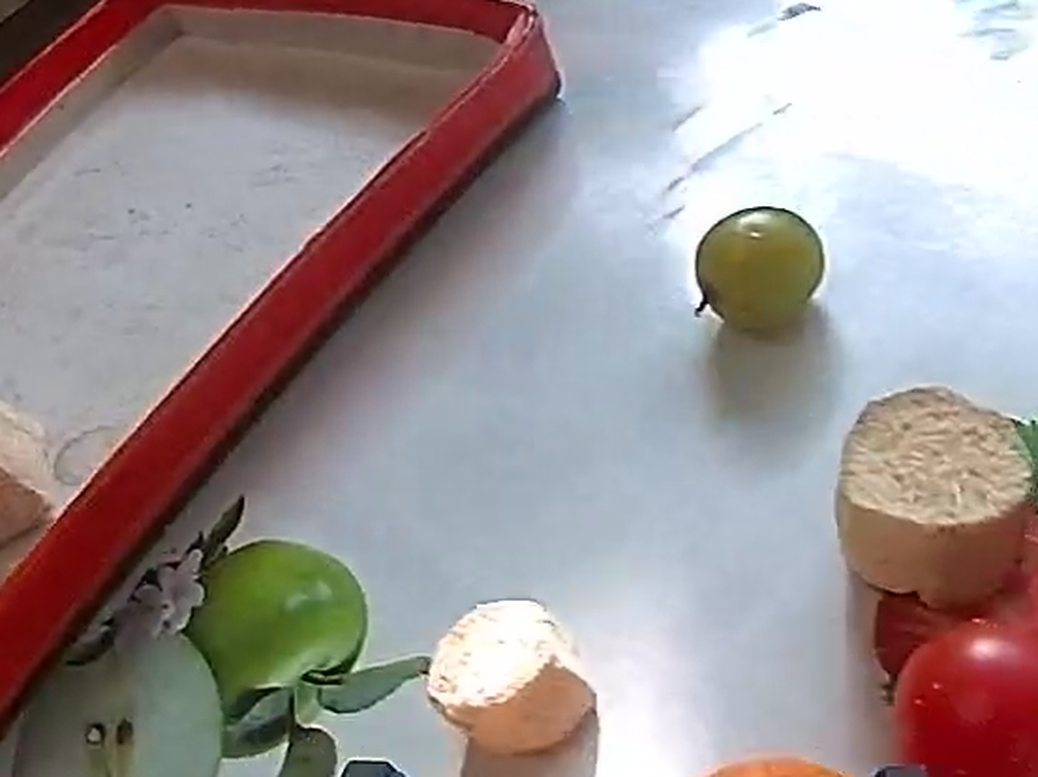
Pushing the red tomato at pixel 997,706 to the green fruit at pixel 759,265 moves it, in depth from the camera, farther
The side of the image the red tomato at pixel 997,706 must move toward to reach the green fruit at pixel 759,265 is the left.
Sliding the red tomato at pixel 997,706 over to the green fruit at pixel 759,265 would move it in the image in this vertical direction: up.
